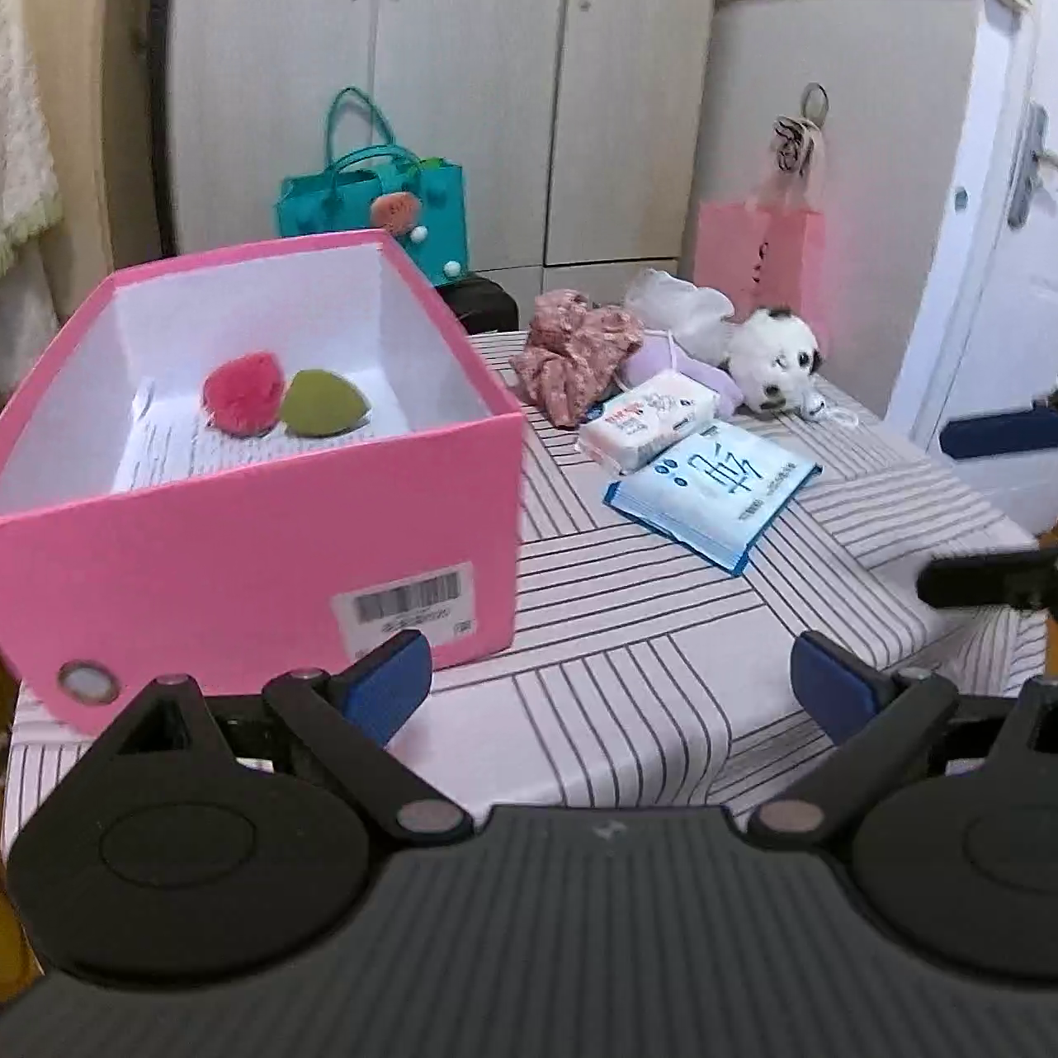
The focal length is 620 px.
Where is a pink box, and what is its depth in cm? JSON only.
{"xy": [116, 541], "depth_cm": 13.9}
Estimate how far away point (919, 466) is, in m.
0.422
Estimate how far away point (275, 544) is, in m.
0.169
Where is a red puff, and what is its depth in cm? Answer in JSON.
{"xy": [240, 396], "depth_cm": 34.1}
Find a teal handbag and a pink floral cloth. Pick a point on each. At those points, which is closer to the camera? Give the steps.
Teal handbag: pixel (332, 199), depth ≈ 75.8 cm
Pink floral cloth: pixel (575, 348), depth ≈ 38.9 cm
Comparison: 38.9 < 75.8
Closer: pink floral cloth
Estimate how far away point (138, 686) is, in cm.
17.0
